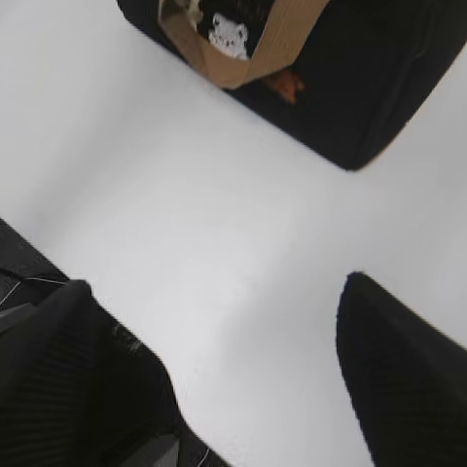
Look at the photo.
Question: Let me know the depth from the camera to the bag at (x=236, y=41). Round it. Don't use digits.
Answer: Thirty-five centimetres.

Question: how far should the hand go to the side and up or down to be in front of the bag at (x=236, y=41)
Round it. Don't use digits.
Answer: Two centimetres right and four centimetres up.

